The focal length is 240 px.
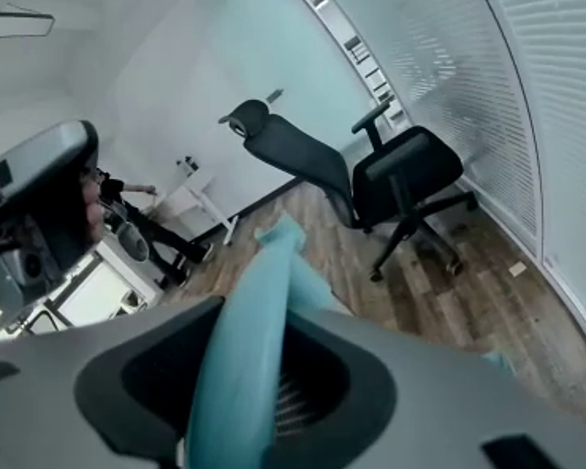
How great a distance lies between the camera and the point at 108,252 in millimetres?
2480

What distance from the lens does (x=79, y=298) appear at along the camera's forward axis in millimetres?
2122

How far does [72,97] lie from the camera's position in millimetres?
2225

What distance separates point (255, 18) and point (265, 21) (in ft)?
0.356

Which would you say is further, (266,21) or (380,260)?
(266,21)

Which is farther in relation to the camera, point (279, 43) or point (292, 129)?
point (279, 43)

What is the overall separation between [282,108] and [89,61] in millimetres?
2825

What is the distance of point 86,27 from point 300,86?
2729 millimetres

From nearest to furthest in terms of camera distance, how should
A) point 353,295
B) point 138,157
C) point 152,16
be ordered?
point 353,295 → point 152,16 → point 138,157

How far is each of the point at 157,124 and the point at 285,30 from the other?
75.94 inches

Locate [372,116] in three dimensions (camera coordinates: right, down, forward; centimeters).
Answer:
(45.0, -61.0, 117.4)

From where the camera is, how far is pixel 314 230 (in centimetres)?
202.0

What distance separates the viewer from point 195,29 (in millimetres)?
1824

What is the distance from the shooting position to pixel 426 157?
3.037 ft

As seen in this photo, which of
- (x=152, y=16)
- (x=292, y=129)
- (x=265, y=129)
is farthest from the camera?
(x=152, y=16)

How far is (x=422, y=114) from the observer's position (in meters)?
1.260

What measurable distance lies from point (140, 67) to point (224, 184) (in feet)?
6.145

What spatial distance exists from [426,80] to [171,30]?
265.8cm

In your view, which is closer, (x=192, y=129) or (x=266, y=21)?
(x=266, y=21)

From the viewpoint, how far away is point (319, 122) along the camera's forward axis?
7.993 ft

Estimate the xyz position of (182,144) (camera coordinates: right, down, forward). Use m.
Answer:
(-1.372, -1.100, 2.630)

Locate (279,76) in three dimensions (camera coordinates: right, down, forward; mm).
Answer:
(-92, -1626, 2143)

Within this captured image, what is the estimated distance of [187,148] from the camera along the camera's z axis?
2652 millimetres
